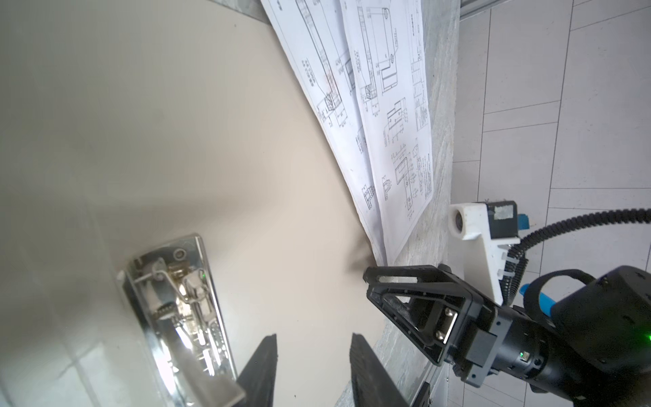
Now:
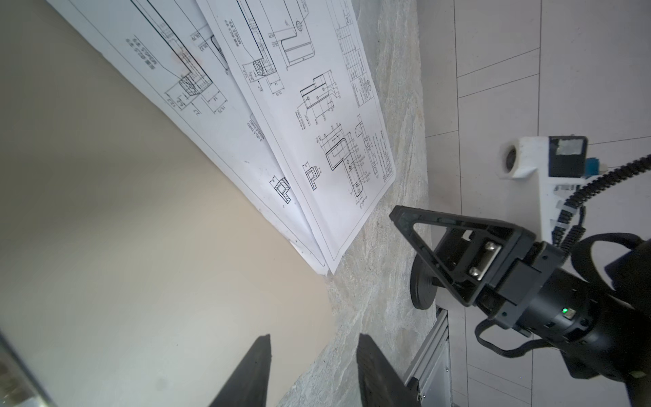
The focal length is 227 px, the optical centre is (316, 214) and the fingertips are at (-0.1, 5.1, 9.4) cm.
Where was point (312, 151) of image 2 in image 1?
[388, 166]
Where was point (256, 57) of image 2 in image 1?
[367, 83]
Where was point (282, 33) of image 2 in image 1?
[382, 64]
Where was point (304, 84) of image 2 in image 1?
[389, 108]
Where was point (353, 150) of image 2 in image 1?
[410, 169]
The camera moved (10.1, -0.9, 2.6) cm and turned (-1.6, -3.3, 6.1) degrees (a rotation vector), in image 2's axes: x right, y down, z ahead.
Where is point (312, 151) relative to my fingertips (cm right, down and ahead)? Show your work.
In image 1: (388, 166)
Lens distortion: small
Corrected for the turn = (388, 166) rotated by (1.6, 3.3, -6.1) degrees = (397, 150)
Disparity in x = 397 − 312 = 85 px
Pixels from centre = 397 − 316 = 81 px
Depth = (focal length × move right − pixels from centre × move ahead) ÷ disparity = (227 × 10.1 − 81 × 2.6) ÷ 85 = (2292.7 − 210.6) ÷ 85 = 2082.1 ÷ 85 = 24.5 cm
Right of the camera ≈ -0.4 cm
Down from the camera ≈ -6.4 cm
From the fingertips = (right, down, depth) − fingertips = (-0.4, -6.4, 24.5) − (-0.1, 5.1, 9.4) = (-0.3, -11.5, 15.1) cm
Is that point where the fingertips would close? no
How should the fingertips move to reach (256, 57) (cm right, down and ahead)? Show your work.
In image 1: (367, 83)
Lens distortion: small
Corrected for the turn = (367, 83) rotated by (1.6, 3.3, -6.1) degrees = (367, 67)
Disparity in x = 367 − 256 = 111 px
Pixels from centre = 367 − 316 = 51 px
Depth = (focal length × move right − pixels from centre × move ahead) ÷ disparity = (227 × 10.1 − 51 × 2.6) ÷ 111 = (2292.7 − 132.6) ÷ 111 = 2160.1 ÷ 111 = 19.5 cm
Right of the camera ≈ -5.1 cm
Down from the camera ≈ -12.7 cm
From the fingertips = (right, down, depth) − fingertips = (-5.1, -12.7, 19.5) − (-0.1, 5.1, 9.4) = (-5.0, -17.8, 10.1) cm
Is that point where the fingertips would close? no
